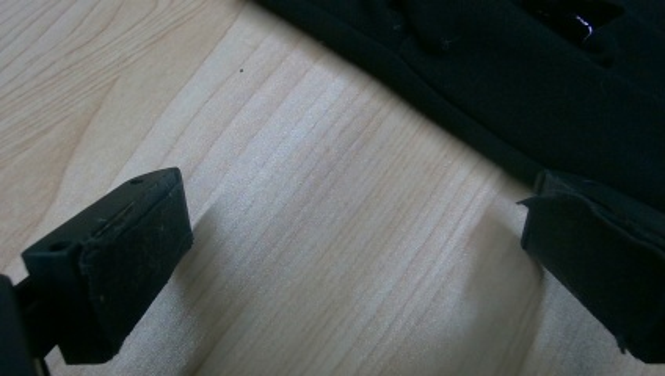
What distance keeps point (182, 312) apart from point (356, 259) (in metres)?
0.047

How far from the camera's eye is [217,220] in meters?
0.096

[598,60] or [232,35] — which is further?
[232,35]

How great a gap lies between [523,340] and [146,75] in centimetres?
14.0

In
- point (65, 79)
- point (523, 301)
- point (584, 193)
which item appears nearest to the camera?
point (584, 193)

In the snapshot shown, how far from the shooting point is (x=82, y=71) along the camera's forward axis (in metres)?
0.117

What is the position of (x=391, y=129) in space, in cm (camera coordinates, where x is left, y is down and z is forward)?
(-1.9, -1.9, 10.9)

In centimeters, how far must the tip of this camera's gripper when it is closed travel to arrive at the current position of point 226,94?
5.9

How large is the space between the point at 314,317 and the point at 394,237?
30mm

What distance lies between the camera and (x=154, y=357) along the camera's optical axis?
0.271 ft

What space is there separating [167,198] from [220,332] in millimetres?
37

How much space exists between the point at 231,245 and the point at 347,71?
70 millimetres

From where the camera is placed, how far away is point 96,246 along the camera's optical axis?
0.181ft

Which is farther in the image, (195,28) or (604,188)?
(195,28)

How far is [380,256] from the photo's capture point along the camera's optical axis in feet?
0.306

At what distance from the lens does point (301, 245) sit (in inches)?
3.70

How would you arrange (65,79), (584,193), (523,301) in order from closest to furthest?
(584,193), (523,301), (65,79)

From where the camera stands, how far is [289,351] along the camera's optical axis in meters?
0.084

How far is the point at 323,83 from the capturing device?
0.115 meters

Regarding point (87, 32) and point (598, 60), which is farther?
point (87, 32)

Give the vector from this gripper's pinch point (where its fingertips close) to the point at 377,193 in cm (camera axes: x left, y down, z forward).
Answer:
(-0.3, -0.5, -1.2)

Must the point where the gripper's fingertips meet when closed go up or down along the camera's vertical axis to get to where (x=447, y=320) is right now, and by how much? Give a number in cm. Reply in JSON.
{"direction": "down", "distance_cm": 2.8}

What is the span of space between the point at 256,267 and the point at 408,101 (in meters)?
0.072

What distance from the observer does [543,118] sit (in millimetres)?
94

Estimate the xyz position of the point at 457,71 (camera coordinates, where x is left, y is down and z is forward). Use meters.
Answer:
(-0.041, -0.038, 0.110)

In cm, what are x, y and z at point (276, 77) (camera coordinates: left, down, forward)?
(1.9, -3.8, 11.6)

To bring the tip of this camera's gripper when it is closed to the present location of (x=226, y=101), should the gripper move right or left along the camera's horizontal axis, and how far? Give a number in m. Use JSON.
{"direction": "left", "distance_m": 0.045}
